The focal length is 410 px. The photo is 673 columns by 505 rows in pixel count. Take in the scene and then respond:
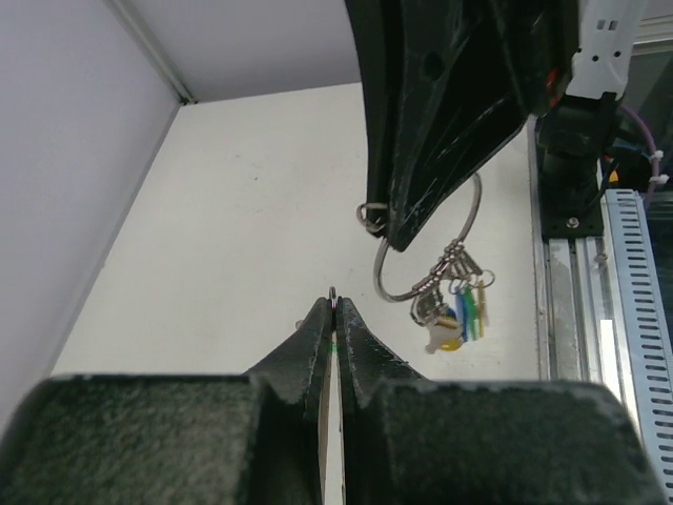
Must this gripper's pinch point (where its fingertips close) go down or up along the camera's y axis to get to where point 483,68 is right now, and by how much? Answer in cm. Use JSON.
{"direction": "up", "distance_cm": 8.8}

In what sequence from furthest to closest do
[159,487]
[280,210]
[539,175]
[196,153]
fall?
[196,153]
[280,210]
[539,175]
[159,487]

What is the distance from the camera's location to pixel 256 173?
2.406ft

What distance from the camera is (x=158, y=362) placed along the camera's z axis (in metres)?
0.60

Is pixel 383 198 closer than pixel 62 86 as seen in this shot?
Yes

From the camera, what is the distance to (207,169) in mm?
777

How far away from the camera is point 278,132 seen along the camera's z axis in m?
0.77

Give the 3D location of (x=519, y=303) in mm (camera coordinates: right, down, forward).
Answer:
(219, 56, 491)

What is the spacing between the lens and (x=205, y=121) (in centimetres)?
85.6

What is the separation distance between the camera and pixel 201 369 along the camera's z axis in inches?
22.44

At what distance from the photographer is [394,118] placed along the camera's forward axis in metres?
0.16

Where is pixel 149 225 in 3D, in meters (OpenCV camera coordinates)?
(-0.340, -0.056, 0.747)

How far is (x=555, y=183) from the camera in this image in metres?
0.53

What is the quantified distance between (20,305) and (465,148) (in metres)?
0.71

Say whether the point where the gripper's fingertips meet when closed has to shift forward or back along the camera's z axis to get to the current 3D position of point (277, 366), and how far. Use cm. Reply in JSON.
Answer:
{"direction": "back", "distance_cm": 6.5}

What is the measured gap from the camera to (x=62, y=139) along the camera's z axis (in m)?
0.69

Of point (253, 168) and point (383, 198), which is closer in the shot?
point (383, 198)

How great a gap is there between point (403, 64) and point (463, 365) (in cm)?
40.1

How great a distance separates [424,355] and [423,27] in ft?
1.37

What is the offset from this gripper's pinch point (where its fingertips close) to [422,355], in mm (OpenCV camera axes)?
(102, 100, 345)

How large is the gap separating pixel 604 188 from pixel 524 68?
0.44 m

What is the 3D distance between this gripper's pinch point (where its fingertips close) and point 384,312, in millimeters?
394

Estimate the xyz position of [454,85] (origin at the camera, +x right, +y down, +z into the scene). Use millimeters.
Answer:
(44, -64, 153)

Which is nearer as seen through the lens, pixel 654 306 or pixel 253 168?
pixel 654 306

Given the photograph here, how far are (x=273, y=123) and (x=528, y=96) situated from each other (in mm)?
682

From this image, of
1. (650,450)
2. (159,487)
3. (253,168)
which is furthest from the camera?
(253,168)

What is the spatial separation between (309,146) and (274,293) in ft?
0.92
